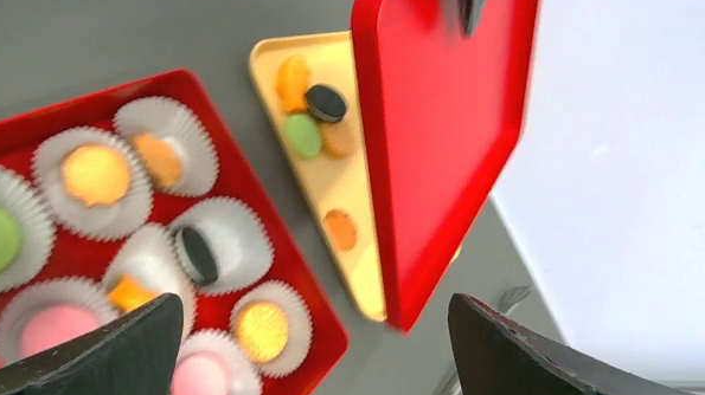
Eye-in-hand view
Query: Can you tell whether the yellow tray @ (324, 182) is farther from the camera or closer to it than the cookies?
Result: farther
Query: Which horizontal direction does the cookies take toward the red box @ (231, 176) in this image, right or left?
Result: right
Query: To put the yellow tray @ (324, 182) where the cookies is, should it go right or left in the photo?
Result: left
Query: If the gripper were moved 81 millimetres forward, would its fingertips stop short of the red box @ (231, 176)? Yes or no?
Result: Yes
